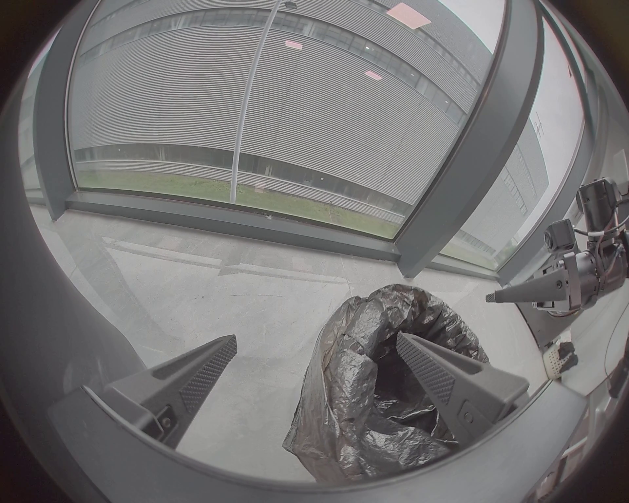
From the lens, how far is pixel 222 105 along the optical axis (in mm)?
306

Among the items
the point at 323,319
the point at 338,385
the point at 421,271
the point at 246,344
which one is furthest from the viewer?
the point at 421,271

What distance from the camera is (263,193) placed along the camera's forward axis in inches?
19.49

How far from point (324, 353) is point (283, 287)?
309 millimetres

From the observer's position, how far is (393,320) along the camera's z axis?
142 millimetres

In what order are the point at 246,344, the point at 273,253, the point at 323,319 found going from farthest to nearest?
1. the point at 273,253
2. the point at 323,319
3. the point at 246,344

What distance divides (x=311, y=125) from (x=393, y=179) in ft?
1.021

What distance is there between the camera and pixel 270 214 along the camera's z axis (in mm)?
533

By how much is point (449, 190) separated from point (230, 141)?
0.678 m

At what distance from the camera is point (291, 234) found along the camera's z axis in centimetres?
51.0

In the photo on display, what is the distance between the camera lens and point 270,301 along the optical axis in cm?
37.9

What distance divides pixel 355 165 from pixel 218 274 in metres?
0.482

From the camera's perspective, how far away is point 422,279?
0.651 meters

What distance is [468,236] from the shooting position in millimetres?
748

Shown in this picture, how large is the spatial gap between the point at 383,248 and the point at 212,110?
0.702 meters

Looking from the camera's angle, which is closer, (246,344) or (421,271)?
(246,344)

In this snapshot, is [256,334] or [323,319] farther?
[323,319]

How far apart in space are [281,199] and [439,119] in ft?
1.861

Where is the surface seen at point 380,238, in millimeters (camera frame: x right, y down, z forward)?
(270, -55, 663)

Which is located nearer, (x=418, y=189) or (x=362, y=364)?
(x=362, y=364)

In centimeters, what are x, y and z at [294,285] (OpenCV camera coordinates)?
(-5.2, 8.4, 43.4)

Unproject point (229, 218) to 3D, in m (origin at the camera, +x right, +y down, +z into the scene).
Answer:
(-0.249, -0.100, 0.464)

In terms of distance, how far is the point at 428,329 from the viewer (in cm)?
18.3
